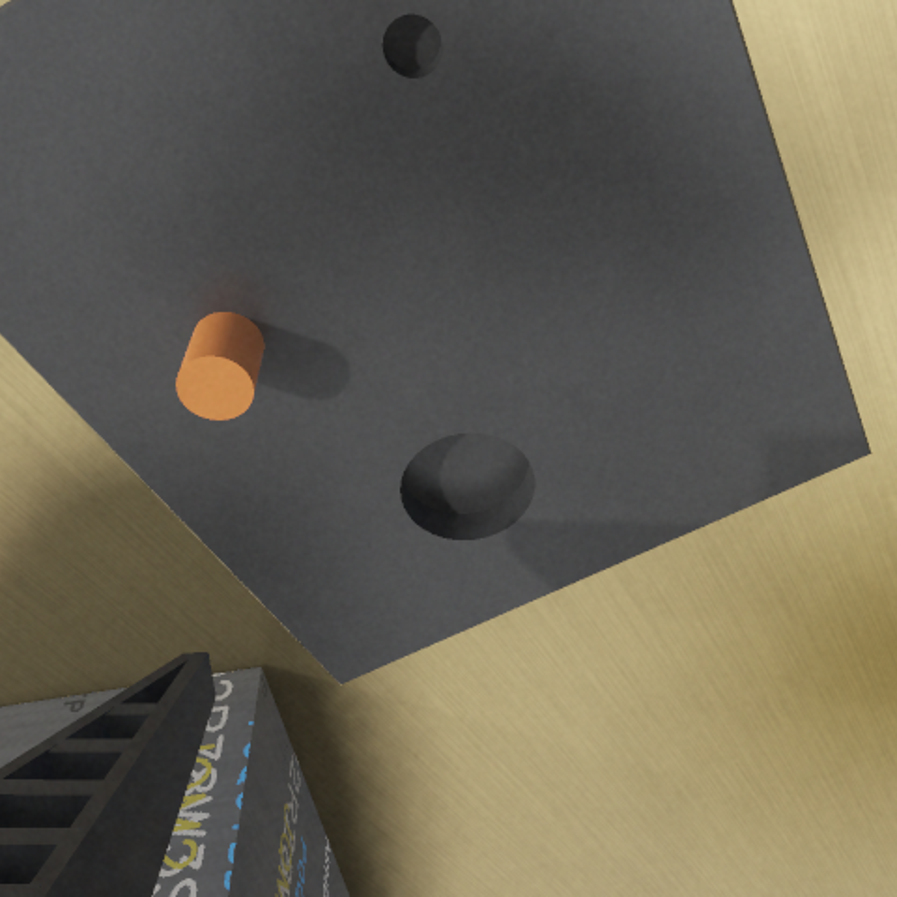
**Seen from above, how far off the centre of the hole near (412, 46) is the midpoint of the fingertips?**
57 mm

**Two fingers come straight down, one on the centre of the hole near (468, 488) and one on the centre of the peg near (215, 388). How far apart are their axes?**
41 mm

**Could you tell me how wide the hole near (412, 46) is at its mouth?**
7 mm

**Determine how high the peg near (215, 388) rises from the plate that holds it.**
12 mm

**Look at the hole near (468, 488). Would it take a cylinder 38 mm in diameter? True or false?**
false

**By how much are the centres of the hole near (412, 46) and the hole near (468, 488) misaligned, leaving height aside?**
64 mm

